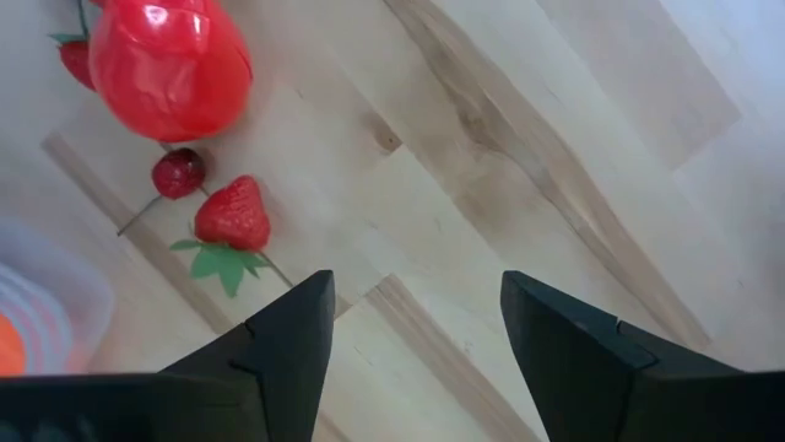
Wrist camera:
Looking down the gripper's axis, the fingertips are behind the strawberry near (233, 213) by 0.06 m.
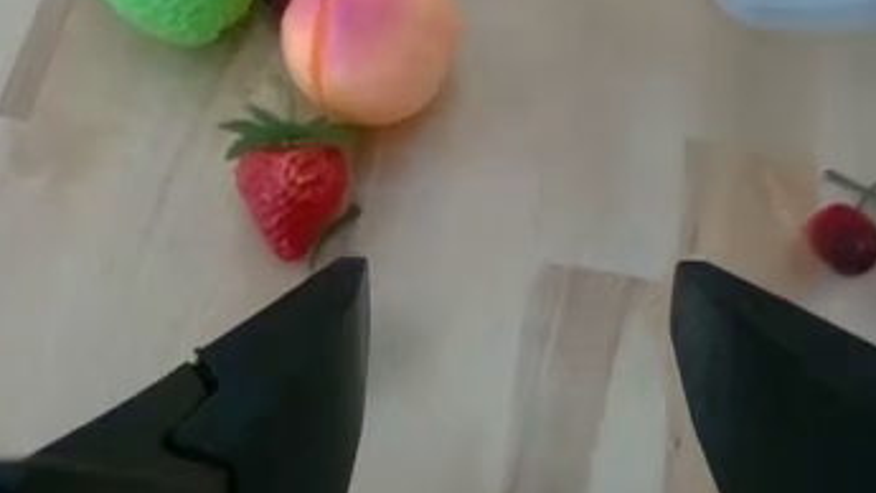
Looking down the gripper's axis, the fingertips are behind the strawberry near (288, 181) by 0.12 m.
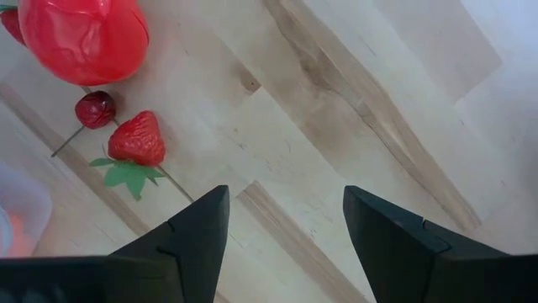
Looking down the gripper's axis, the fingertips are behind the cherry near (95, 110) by 0.06 m.
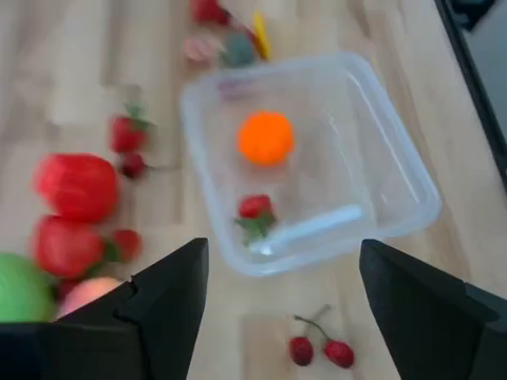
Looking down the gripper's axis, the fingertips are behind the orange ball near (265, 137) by 0.20 m.
